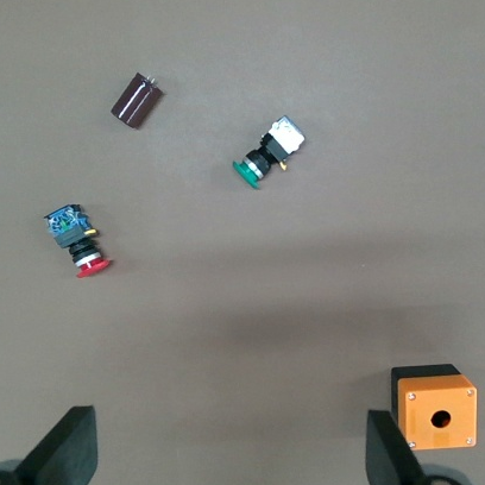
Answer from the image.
How wide is the orange box at (435, 404), for grasping purposes? Reply in plain English.

Somewhere near 3.3 inches.

Quick one: depth of the orange box at (435, 404)? Reply in plain English.

19.7 inches from the camera.

